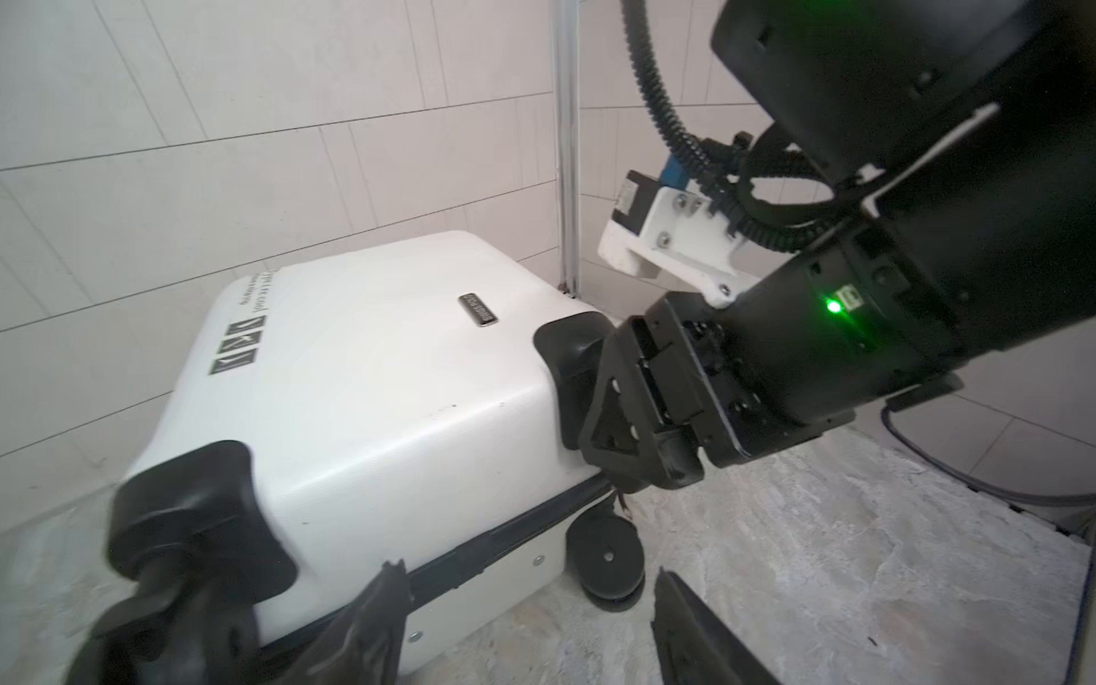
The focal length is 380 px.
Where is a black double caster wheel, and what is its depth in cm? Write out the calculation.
Location: (603, 538)
Opposite edges: (577, 576), (639, 541)
Size in pixels = sqrt((639 - 577)^2 + (576 - 541)^2) = 71 px
Physical size: about 5.8 cm
Depth = focal length * physical size / size in pixels = 380 * 5.8 / 71 = 31.0 cm
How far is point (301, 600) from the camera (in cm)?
19.9
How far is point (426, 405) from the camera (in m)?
0.208
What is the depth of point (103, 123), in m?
0.391
